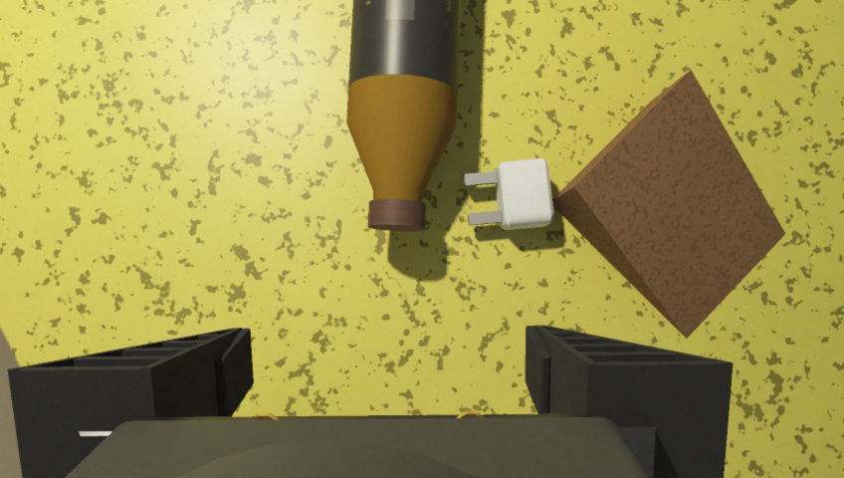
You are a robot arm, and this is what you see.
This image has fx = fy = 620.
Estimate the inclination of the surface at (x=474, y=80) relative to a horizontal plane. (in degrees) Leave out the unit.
0
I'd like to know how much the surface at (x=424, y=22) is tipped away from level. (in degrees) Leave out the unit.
19
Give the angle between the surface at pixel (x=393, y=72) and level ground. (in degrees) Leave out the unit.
9
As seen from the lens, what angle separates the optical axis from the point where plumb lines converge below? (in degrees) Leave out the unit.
6
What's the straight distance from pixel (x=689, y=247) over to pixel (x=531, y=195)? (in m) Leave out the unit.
0.09
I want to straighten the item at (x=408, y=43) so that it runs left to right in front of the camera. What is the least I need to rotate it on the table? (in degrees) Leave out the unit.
88
